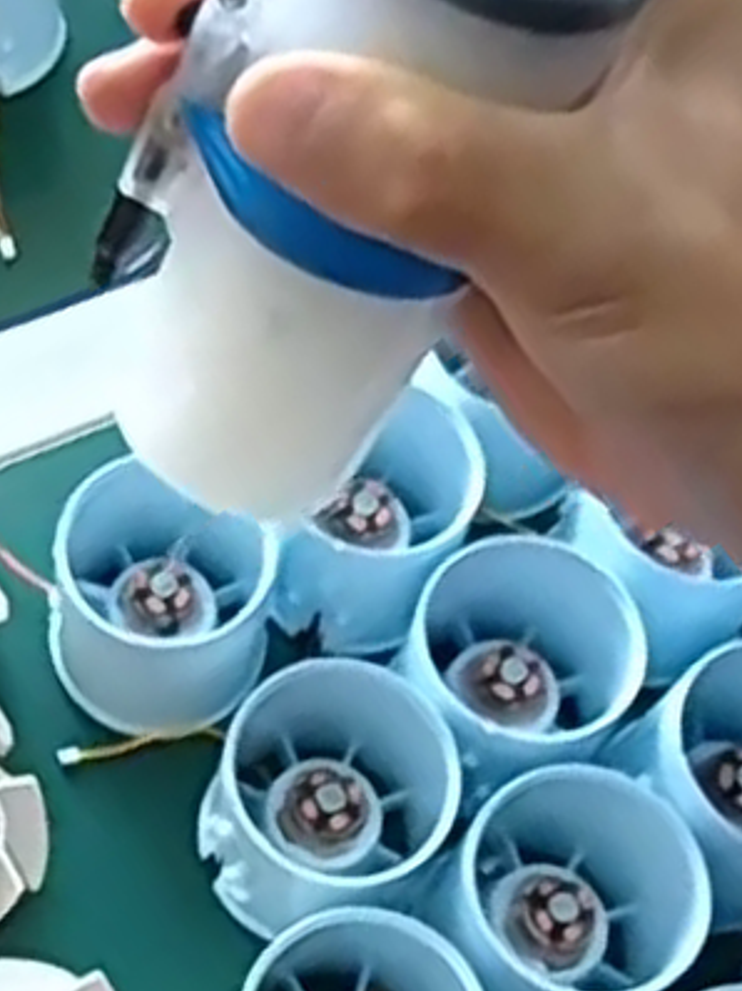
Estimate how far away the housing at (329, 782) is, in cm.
37.4
